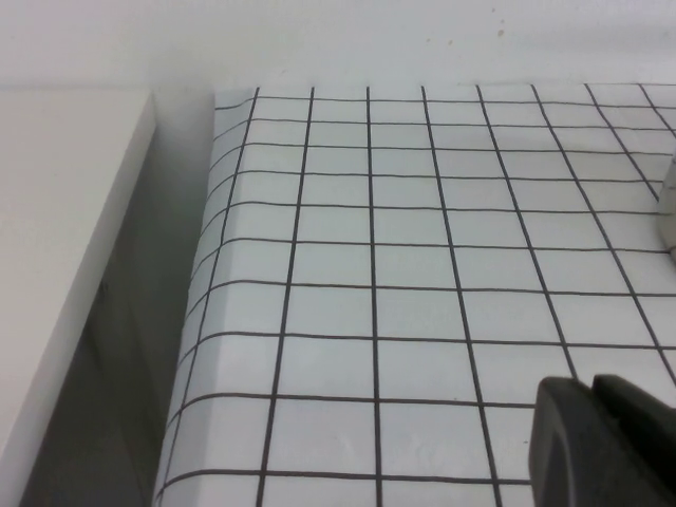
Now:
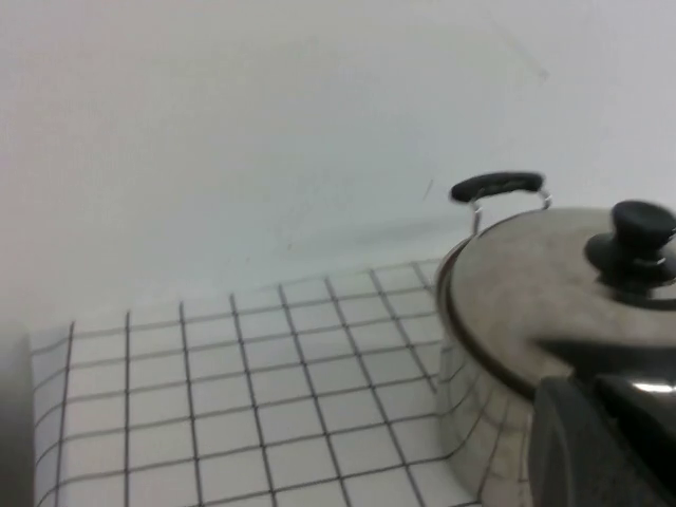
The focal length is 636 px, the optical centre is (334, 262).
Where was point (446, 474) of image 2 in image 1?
[663, 265]
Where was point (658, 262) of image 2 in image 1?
out of view
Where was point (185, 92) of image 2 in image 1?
out of view
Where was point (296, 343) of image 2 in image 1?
[490, 134]
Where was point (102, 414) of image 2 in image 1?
[280, 159]
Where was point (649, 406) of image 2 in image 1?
on the gripper
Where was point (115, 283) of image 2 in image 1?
[305, 47]
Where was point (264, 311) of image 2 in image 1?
[457, 103]
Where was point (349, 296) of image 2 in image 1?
[555, 102]
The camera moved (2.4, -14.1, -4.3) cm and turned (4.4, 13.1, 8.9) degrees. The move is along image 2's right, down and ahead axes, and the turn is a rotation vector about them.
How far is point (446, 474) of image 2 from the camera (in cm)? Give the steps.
Same point in image 1: (663, 265)
Lens distortion: small
With the camera's turn undone = (663, 265) rotated by (-4.4, -13.1, -8.9) degrees = (497, 276)
Disparity in y = 276 - 474 = -198 px
Pixels from centre = 276 - 262 = 14 px
Depth = (focal length * move down - pixels from centre * move ahead) / disparity = (636 * (-14.1) - 14 * (-4.3)) / (-198) = (-8967.6 - (-60.2)) / (-198) = -8907.4 / (-198) = 45.0 cm
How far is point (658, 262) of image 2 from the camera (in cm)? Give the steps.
Same point in image 1: out of view, so can't triangulate
Depth ≈ 37.9 cm
